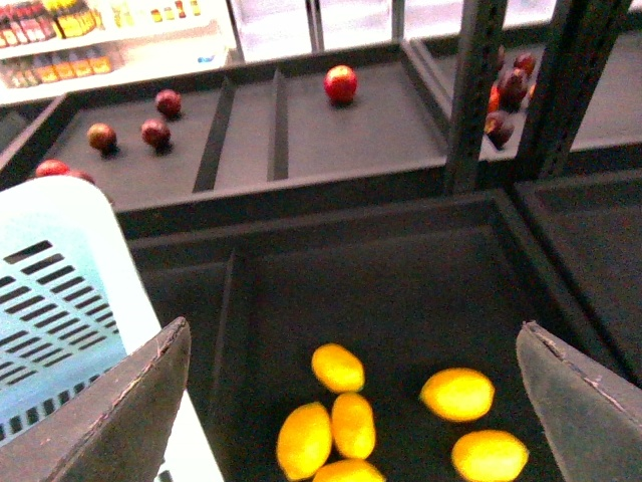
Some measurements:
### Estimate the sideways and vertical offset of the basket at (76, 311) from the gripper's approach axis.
Move 0.205m left and 0.135m down.

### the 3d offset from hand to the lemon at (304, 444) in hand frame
Move 0.029m left, 0.363m down and 0.209m forward.

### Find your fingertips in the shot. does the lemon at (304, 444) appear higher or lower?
In the shot, the lemon at (304, 444) appears lower than the fingertips.

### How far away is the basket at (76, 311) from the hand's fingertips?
0.300m, roughly.

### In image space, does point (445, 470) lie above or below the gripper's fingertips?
Point (445, 470) appears below the gripper's fingertips in the image.

